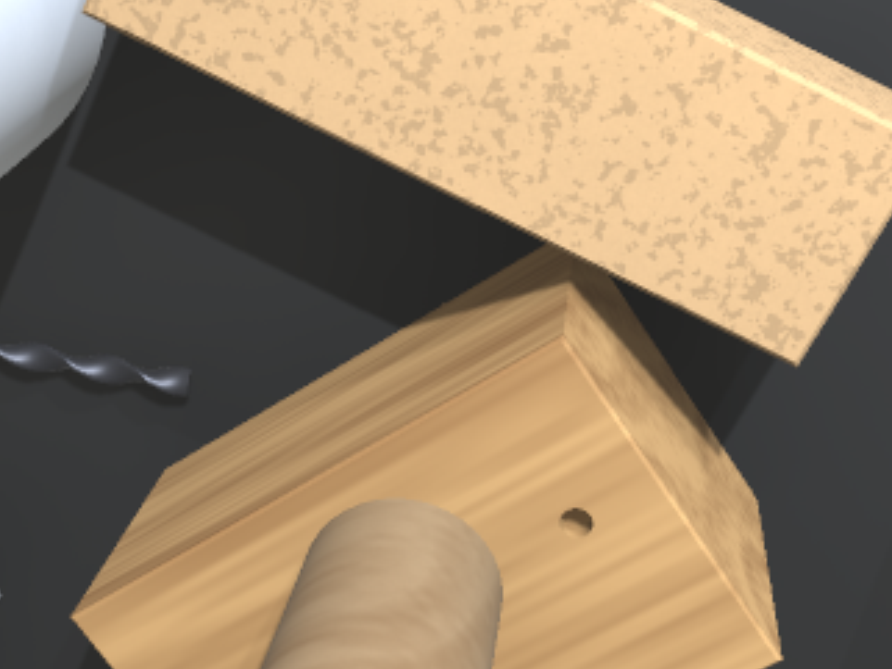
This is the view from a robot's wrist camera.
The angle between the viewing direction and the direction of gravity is 23°.
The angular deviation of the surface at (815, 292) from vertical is 89°.
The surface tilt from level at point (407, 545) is 90°.
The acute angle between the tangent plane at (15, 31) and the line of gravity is 1°.
